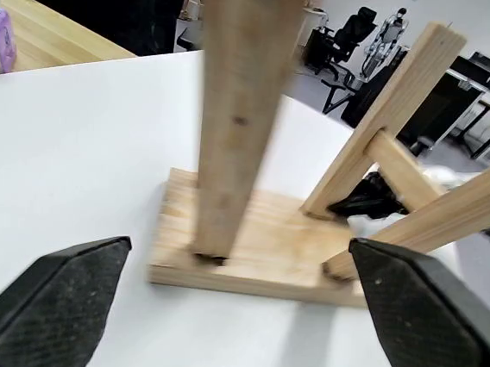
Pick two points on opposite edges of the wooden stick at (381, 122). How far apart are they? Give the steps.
Actual span ≈ 3.3 cm
Opposite edges: (367, 112), (396, 133)
Span in pixels = √((396 - 367)² + (133 - 112)²) = 36 px
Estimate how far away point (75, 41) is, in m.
0.528
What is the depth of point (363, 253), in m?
0.089
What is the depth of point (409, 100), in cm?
21.7
